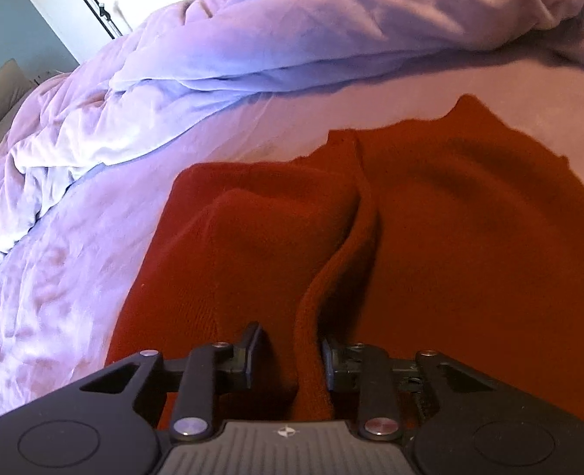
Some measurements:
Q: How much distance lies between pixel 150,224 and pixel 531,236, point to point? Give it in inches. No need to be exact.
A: 13
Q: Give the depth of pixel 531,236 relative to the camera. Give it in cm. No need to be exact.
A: 12
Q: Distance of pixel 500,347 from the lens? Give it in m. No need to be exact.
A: 0.10
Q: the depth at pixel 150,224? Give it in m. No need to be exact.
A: 0.32
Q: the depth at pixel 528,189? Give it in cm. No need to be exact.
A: 13
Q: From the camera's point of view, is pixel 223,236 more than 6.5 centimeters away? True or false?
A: True
